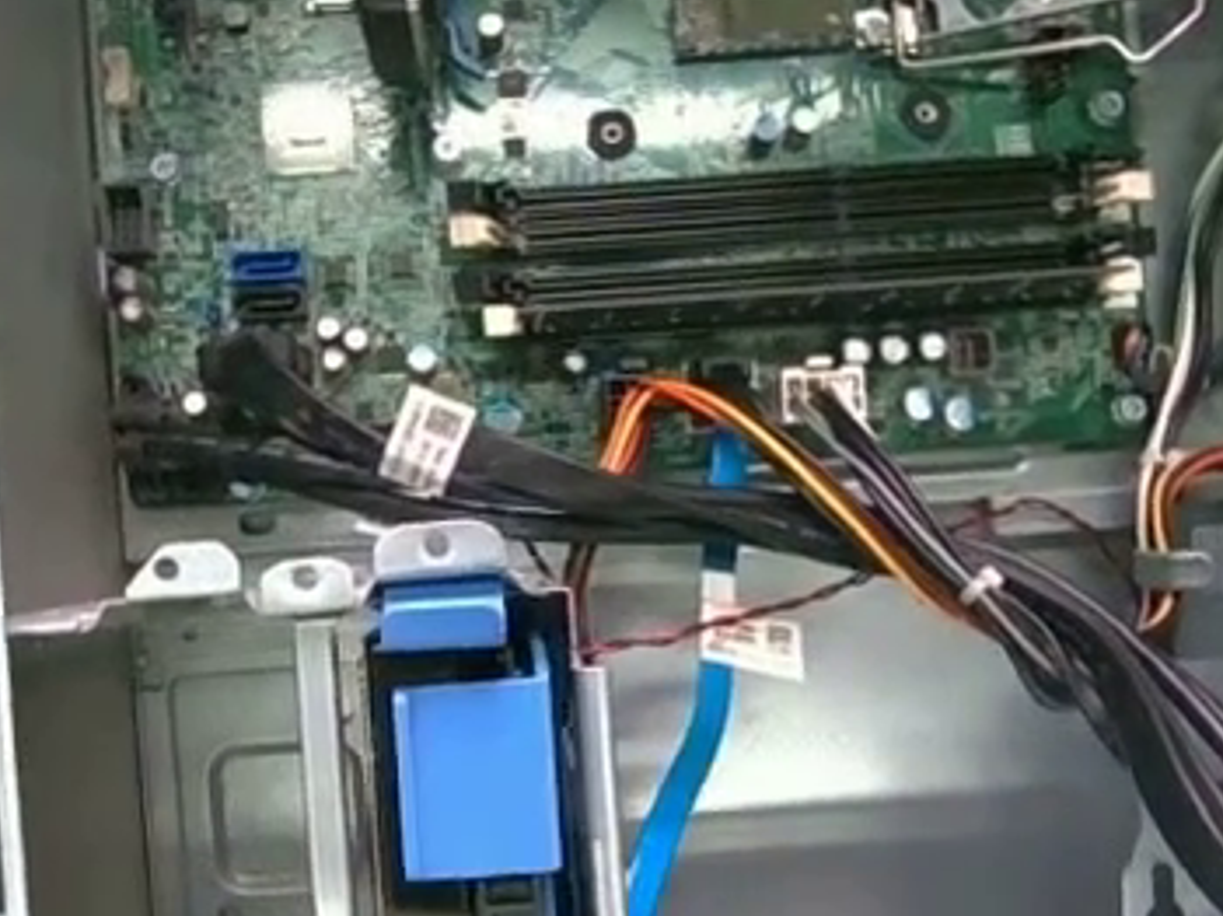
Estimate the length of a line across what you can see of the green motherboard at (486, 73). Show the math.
Actual size ≈ 24.2 cm
Edges: (99, 73), (1123, 73)
Size in pixels = 1123 - 99 = 1024 px
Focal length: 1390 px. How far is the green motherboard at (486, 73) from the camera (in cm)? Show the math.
Depth = focal length · actual size / size in pixels = 1390 · 24.2 / 1024 = 32.8 cm
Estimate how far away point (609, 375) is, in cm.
30.5
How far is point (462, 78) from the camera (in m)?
0.325
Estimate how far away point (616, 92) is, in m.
0.327
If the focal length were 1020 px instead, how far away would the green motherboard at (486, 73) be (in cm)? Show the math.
Depth = focal length · actual size / size in pixels = 1020 · 24.2 / 1024 = 24.1 cm
